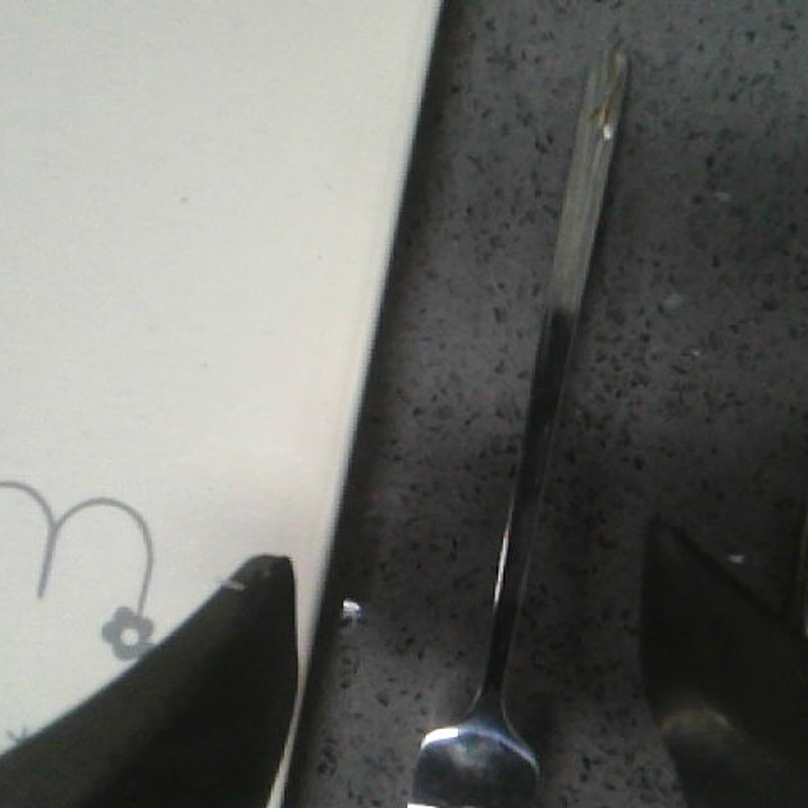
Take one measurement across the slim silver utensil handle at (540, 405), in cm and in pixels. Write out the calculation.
Real span ≈ 13.9 cm
Edge pixels: (482, 693), (612, 53)
Span in the image = √((612 − 482)² + (693 − 53)²) = 653 px
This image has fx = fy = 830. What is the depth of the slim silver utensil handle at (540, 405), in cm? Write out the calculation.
Depth = focal length × real span / span in the image = 830 × 13.9 / 653 = 17.7 cm
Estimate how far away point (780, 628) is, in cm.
8.8
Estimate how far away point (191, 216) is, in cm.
18.1
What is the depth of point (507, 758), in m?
0.17
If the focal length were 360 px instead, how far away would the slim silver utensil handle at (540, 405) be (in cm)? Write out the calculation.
Depth = focal length × real span / span in the image = 360 × 13.9 / 653 = 7.7 cm
